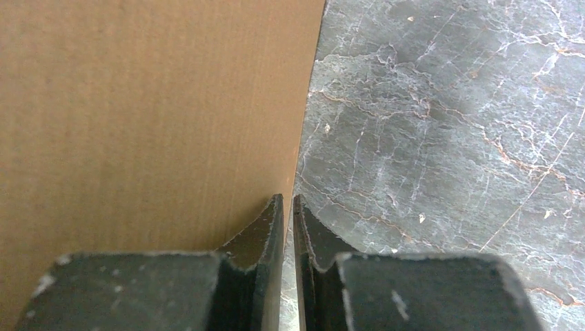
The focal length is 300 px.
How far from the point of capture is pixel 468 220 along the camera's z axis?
0.156m

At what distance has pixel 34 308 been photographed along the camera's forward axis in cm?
3.1

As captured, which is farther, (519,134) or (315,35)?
(315,35)

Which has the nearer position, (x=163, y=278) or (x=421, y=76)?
(x=163, y=278)

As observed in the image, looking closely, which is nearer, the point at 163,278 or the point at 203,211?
the point at 163,278

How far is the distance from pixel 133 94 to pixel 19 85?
0.021 m

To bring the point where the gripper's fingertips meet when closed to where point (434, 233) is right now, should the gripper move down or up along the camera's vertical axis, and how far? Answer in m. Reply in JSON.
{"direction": "down", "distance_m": 0.020}

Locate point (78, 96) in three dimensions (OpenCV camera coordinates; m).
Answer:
(-0.041, -0.014, 0.057)

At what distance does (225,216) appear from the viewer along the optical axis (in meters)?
0.110

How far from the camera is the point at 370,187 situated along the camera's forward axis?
0.561ft

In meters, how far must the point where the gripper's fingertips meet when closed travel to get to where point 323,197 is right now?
0.037

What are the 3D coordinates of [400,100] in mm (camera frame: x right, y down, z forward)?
(60, -37, 164)

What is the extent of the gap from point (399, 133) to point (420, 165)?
0.069 ft

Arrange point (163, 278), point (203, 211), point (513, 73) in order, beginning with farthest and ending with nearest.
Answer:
point (513, 73) > point (203, 211) > point (163, 278)

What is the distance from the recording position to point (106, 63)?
61 millimetres

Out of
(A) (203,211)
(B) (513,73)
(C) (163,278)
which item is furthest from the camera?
(B) (513,73)

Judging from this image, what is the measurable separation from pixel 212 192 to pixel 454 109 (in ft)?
0.431

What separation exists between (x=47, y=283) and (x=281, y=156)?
0.123 m

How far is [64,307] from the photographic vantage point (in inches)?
1.19

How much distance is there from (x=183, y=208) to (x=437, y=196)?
132 millimetres

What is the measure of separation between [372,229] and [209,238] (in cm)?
10.3

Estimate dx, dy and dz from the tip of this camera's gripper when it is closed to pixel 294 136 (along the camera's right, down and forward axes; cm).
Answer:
(0.4, -3.4, 2.0)

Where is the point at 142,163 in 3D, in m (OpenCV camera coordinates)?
(-0.036, -0.001, 0.073)

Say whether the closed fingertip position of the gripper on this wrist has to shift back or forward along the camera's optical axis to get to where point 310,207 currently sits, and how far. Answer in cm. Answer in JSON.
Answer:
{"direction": "forward", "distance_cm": 3.3}

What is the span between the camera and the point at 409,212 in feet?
0.542

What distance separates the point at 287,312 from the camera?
0.191m

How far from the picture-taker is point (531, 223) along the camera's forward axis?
14.7 cm
